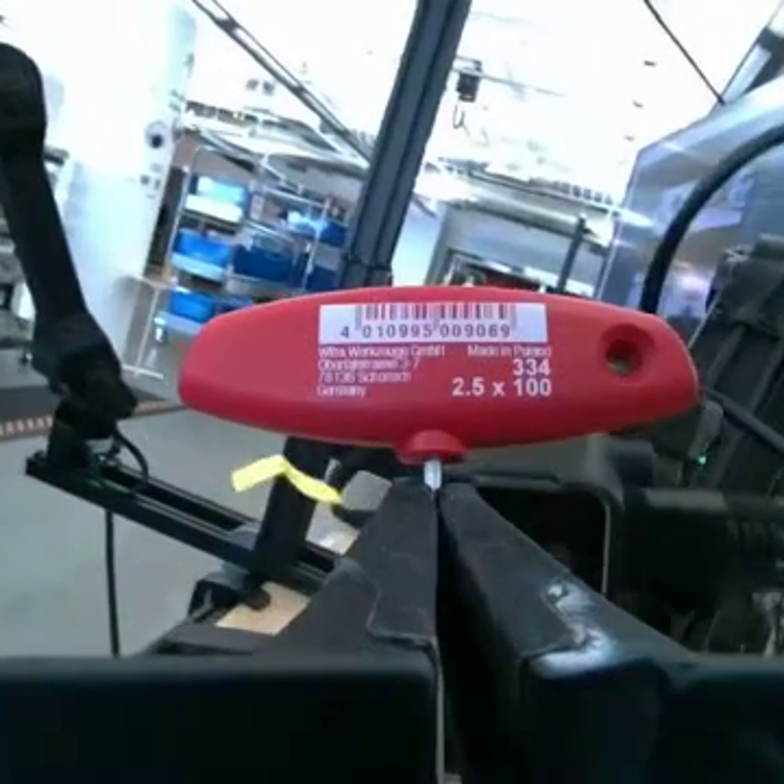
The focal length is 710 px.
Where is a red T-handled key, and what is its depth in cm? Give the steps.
Pixel: (421, 364)
Edges: (181, 372), (695, 372)
Size in pixels = 695 − 181 = 514 px
Actual size ≈ 8.5 cm
Depth = focal length × actual size ÷ size in pixels = 710 × 8.5 ÷ 514 = 11.7 cm
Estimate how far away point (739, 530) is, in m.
0.247
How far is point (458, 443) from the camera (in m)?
0.112
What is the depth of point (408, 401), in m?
0.111
